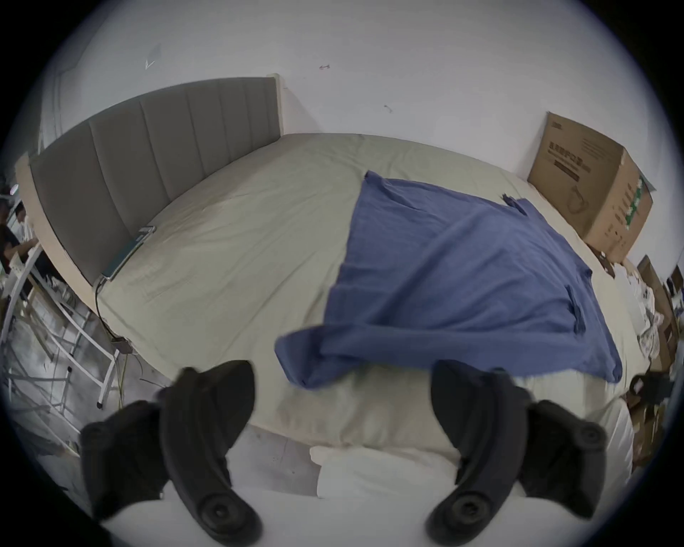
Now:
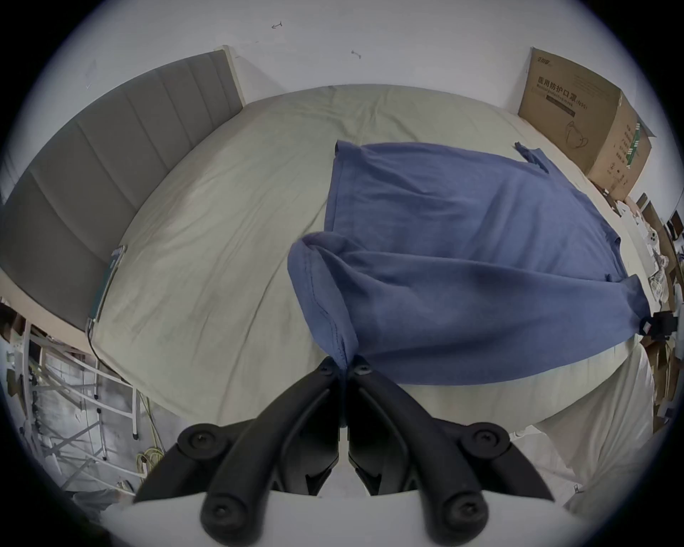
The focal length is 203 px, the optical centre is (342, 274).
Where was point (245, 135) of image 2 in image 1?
[279, 164]
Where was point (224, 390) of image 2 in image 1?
[221, 355]
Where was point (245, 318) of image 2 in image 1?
[254, 304]
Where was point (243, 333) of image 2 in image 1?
[249, 315]
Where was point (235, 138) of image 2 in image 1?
[270, 164]
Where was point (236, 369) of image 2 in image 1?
[236, 340]
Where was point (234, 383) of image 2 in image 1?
[231, 350]
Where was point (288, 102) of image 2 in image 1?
[321, 142]
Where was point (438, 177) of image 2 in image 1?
[429, 229]
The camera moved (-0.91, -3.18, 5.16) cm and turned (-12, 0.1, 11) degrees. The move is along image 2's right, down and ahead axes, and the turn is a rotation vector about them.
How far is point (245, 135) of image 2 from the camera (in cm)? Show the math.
Match in image 1: (279, 164)
Lens distortion: too large to triangulate
Depth by eye ≈ 41.1 cm
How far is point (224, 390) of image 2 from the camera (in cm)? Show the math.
Match in image 1: (221, 355)
Lens distortion: too large to triangulate
Depth by eye ≈ 13.3 cm
